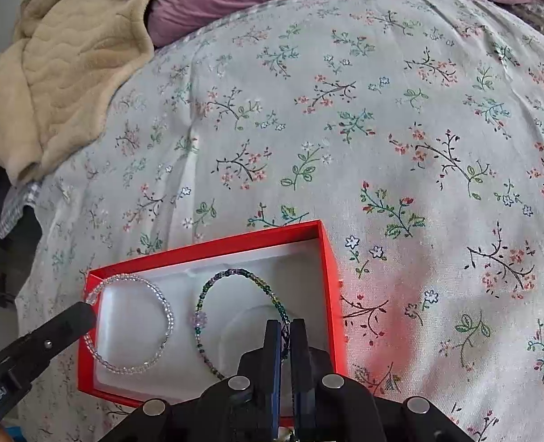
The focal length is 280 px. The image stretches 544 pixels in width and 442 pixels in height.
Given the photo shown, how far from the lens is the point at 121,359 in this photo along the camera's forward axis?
156mm

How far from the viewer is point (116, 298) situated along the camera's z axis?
0.587 ft

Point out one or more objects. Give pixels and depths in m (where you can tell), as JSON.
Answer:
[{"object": "red box", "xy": [331, 269], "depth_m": 0.129}, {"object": "clear beaded bracelet", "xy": [161, 309]}, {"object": "flowered bedspread", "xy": [429, 157], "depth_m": 0.178}, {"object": "beige blanket", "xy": [66, 58]}]

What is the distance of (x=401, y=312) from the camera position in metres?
0.143

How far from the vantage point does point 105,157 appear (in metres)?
0.364

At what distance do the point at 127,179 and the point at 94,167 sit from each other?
142 millimetres

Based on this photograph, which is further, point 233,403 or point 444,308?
point 444,308

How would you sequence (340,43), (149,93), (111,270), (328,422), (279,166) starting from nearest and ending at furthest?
(328,422) < (111,270) < (279,166) < (340,43) < (149,93)

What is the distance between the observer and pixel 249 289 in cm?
14.6

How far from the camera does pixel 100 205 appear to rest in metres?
0.304

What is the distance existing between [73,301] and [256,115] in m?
0.290

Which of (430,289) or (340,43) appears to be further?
(340,43)

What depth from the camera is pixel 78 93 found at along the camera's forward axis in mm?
450

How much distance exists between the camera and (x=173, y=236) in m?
0.232

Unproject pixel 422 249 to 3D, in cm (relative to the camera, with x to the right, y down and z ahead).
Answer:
(9.4, 1.6, 15.4)

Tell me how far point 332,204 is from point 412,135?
0.288ft

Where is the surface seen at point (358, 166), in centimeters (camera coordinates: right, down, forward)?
(6.4, -4.2, 19.9)

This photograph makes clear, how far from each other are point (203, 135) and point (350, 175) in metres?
0.163
